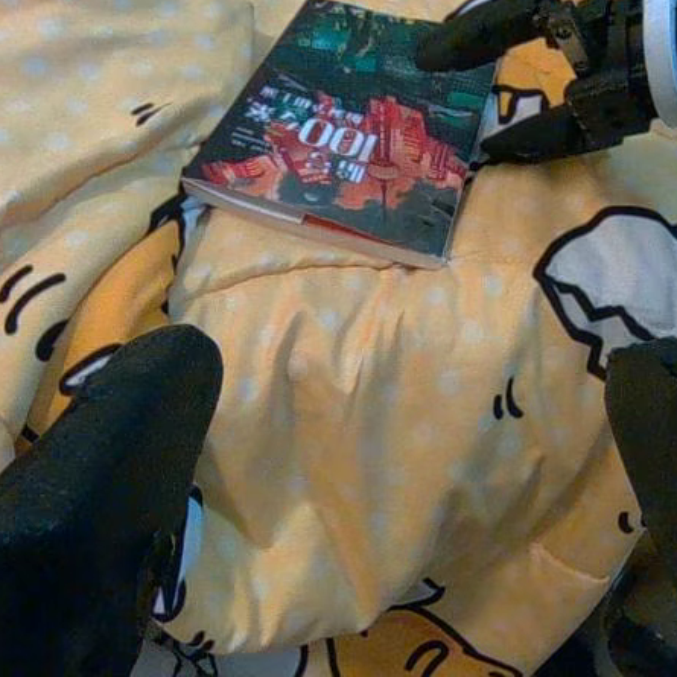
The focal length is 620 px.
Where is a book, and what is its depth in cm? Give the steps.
Pixel: (343, 130)
Endpoints: (244, 91), (475, 160)
Size in the image = sqrt((475 - 244)^2 + (160 - 91)^2) = 241 px
Physical size: about 13.5 cm
Distance = focal length * physical size / size in the image = 620 * 13.5 / 241 = 34.7 cm
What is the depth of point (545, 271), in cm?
30.2
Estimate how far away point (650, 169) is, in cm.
33.4
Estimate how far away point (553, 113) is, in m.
0.304
